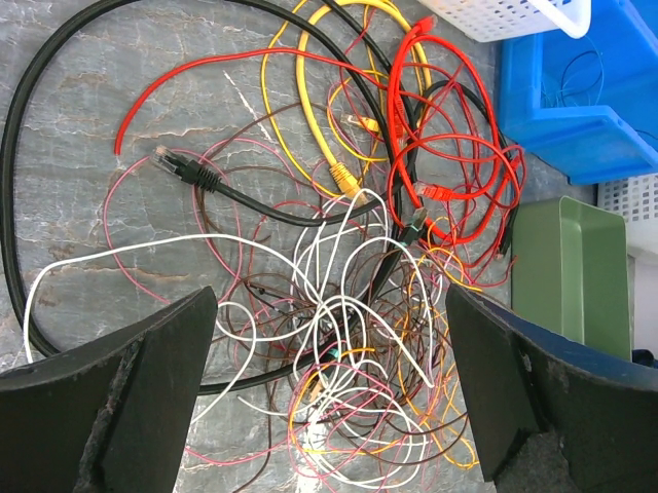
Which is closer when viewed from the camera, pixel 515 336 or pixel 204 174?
pixel 515 336

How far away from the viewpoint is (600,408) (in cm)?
6.4

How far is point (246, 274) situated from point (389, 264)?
116 mm

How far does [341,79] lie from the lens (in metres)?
0.341

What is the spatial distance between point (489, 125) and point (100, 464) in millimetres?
486

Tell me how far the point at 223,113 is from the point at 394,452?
1.027 feet

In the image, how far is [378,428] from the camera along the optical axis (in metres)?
0.345

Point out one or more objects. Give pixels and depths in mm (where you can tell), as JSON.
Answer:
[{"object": "cables", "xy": [385, 273]}, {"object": "counter", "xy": [82, 135], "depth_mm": 233}, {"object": "green tray", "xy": [576, 267], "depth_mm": 566}]

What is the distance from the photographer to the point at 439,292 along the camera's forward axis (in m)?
0.391

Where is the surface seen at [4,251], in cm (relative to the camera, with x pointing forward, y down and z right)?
(20.6, 0.2, -17.1)

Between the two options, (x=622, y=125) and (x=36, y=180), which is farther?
(x=622, y=125)

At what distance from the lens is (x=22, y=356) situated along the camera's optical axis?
21.0 centimetres

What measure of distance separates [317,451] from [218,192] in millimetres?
205

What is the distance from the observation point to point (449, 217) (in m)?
0.413

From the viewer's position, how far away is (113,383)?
81mm

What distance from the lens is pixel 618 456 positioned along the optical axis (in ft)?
0.203

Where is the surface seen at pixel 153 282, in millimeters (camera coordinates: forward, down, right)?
(250, 22, -113)

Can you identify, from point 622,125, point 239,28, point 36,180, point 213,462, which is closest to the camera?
point 36,180
